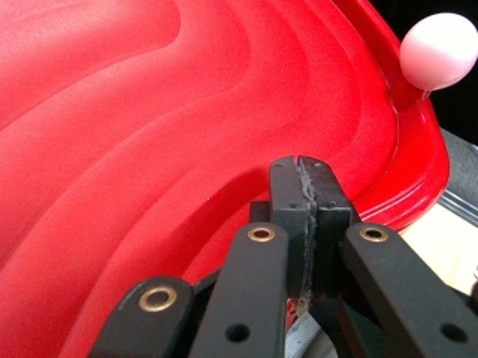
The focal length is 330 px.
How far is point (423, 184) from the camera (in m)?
0.13
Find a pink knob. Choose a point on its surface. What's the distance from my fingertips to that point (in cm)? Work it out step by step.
Where the fingertips would meet: pixel (293, 184), depth ~ 11.2 cm
Pink knob: pixel (441, 48), depth ~ 13.4 cm
Forward = object depth - fingertip depth = 13.4 - 11.2 = 2.2 cm
Right of the fingertips ~ 6.4 cm
Down from the fingertips ~ -5.6 cm
Distance = sqrt(forward**2 + right**2 + down**2) = sqrt(2.2**2 + 6.4**2 + (-5.6)**2) = 8.8 cm
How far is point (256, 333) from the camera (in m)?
0.05
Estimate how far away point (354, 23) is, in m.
0.16
